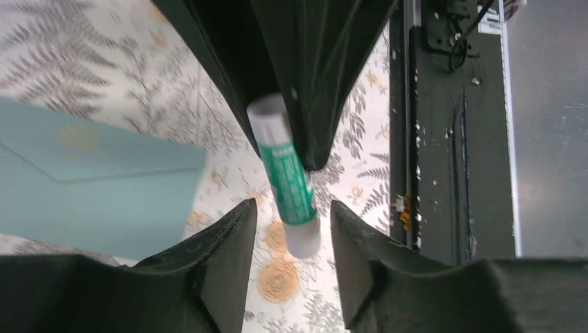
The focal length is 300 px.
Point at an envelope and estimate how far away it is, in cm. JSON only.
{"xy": [98, 180], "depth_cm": 26.3}
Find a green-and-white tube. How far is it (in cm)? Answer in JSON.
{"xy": [292, 190], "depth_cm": 13.0}
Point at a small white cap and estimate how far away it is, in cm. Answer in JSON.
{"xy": [303, 235], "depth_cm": 15.1}
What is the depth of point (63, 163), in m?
0.259
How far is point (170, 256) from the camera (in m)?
0.080
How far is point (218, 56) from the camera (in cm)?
10.3
